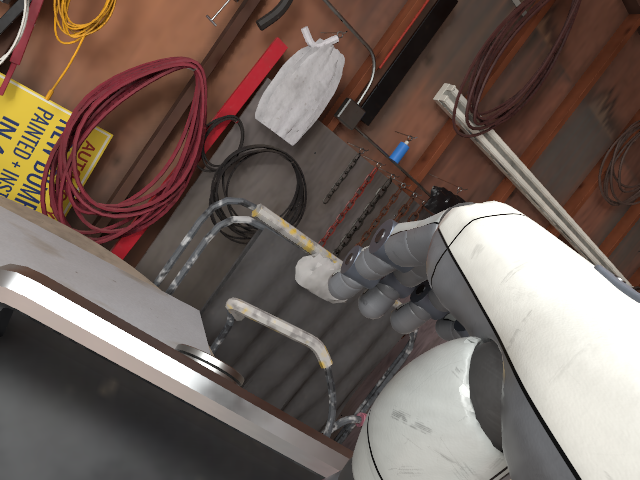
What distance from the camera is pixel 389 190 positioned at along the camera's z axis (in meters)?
2.514

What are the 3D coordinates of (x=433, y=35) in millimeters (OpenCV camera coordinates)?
(544, -980, 2271)

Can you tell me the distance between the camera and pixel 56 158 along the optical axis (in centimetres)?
175.8

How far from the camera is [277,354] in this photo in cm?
211.6

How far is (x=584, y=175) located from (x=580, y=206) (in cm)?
22.0

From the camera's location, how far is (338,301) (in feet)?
6.897

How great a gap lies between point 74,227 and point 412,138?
64.37 inches

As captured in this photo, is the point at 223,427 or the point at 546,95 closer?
the point at 223,427

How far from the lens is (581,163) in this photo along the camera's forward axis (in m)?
3.165

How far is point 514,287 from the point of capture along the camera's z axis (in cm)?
9.7

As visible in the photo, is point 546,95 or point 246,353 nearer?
point 246,353

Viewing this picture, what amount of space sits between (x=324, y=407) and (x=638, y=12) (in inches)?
113.02

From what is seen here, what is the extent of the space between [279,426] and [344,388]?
7.062 feet

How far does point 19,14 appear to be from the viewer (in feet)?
5.274

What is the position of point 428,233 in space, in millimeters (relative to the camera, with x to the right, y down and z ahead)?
(34, -2, 148)

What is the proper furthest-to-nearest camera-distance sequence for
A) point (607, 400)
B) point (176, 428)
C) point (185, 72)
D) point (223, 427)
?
1. point (185, 72)
2. point (223, 427)
3. point (176, 428)
4. point (607, 400)

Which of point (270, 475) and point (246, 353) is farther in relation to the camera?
point (246, 353)

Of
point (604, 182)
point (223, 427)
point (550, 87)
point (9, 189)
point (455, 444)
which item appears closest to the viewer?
point (455, 444)

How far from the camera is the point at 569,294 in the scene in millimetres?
90

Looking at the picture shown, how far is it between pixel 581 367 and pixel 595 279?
28 mm

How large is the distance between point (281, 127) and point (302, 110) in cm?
11.5

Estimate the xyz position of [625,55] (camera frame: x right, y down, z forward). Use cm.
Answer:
(190.5, -115.0, 295.6)

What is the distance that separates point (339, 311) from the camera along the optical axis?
2136 millimetres
